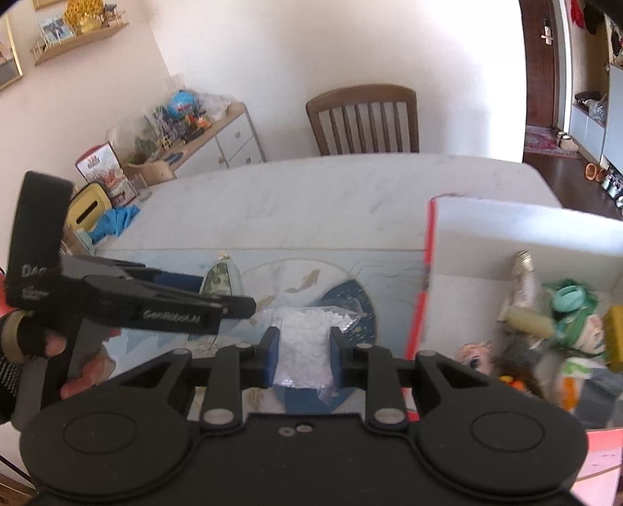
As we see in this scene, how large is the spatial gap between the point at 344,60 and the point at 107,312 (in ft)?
3.999

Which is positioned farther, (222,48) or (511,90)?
(222,48)

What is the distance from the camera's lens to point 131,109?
95.5 centimetres

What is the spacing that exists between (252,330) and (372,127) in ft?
3.447

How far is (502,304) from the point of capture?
27.1 cm

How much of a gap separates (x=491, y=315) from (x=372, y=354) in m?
0.254

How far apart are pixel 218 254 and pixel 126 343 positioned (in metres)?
0.218

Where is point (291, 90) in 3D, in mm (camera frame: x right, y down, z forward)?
(-62, -773, 1109)

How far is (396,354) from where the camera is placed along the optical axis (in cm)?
27.7

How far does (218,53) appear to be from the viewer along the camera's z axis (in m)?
1.013

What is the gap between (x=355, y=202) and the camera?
1.551ft

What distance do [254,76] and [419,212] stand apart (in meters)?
1.097

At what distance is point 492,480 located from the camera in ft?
0.105

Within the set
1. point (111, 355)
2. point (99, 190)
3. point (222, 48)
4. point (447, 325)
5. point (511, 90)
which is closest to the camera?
point (447, 325)

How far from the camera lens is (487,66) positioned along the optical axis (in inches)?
30.35

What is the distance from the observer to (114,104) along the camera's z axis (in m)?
0.865

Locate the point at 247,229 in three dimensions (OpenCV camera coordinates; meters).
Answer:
(-0.102, -0.064, 0.502)

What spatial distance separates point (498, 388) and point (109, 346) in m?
0.513

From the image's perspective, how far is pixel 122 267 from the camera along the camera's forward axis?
0.204m

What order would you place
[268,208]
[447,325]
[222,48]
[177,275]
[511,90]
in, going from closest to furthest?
[177,275]
[447,325]
[268,208]
[511,90]
[222,48]

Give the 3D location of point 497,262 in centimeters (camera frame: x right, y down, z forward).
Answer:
(21.8, -0.4, 27.8)

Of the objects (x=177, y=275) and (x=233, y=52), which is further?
(x=233, y=52)

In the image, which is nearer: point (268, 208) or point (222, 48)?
point (268, 208)
